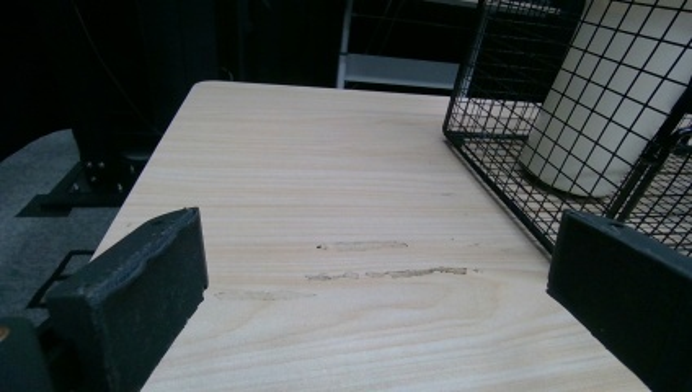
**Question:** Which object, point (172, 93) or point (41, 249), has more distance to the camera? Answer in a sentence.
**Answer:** The farther one is point (172, 93).

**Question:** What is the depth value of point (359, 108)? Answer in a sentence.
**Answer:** That's 435 millimetres.

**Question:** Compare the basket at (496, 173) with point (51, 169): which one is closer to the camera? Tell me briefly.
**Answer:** The basket at (496, 173), I think.

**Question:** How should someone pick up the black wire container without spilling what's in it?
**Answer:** Grip both sides, keep it level

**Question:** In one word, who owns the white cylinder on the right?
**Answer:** Unknown

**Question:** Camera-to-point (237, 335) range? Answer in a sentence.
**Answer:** The camera is 161 millimetres from point (237, 335).

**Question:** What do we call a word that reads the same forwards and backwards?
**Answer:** It is called a palindrome.

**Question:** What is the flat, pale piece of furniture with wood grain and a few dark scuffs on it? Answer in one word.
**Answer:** Table

